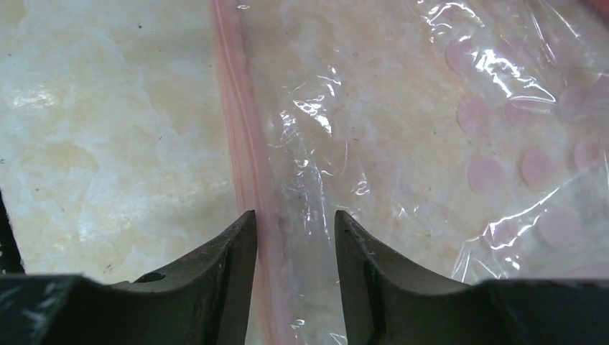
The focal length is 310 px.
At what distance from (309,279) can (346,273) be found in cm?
5.4

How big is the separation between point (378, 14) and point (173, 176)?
0.518 feet

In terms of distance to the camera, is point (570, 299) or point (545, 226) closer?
point (570, 299)

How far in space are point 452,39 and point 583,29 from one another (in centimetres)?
12.1

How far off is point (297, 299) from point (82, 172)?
0.124 meters

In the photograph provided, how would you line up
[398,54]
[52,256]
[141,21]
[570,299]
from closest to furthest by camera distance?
[570,299], [52,256], [141,21], [398,54]

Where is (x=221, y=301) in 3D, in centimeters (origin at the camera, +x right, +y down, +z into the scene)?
(-2.3, 3.5, 8.4)

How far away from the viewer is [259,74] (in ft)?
0.568

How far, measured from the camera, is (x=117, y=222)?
0.148m

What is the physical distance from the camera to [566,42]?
0.232 meters

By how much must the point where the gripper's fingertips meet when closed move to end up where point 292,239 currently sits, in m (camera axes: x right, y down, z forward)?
(-0.003, 0.015, 0.019)

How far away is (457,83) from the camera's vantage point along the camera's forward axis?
0.204m

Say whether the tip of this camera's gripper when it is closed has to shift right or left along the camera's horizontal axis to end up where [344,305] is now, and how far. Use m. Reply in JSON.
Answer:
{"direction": "right", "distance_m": 0.020}

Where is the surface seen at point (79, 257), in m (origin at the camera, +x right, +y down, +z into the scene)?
(-0.105, 0.039, 0.143)

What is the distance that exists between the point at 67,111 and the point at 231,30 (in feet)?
0.302

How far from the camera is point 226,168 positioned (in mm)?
163

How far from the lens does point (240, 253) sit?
108 mm

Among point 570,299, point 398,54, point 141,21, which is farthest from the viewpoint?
point 398,54

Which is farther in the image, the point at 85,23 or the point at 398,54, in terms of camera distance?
the point at 398,54

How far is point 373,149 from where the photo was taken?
18.4 cm

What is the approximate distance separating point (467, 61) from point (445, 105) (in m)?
0.038

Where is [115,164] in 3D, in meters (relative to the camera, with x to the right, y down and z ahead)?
(-0.092, -0.005, 0.151)

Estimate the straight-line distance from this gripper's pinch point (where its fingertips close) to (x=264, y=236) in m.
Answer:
0.026

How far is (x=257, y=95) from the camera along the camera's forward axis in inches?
6.76

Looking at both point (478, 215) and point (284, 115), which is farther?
point (478, 215)

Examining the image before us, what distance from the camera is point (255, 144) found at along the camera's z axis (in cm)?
16.8

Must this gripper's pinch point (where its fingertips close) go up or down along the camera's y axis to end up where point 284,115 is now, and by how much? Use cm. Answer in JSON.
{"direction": "up", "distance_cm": 5.4}
